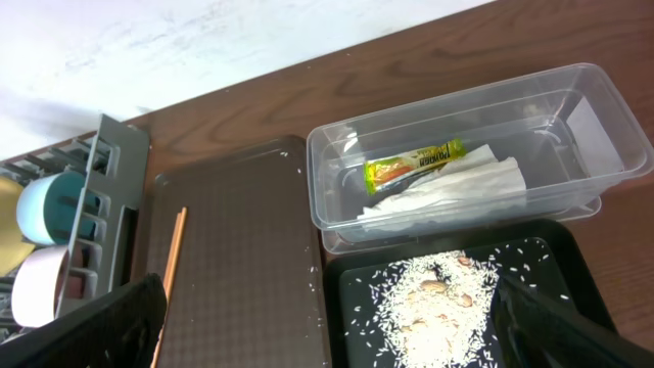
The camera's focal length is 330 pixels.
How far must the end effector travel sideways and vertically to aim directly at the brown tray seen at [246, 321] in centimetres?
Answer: 10.3 to the left, 27.5 down
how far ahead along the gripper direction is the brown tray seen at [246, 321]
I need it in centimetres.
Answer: 24.6
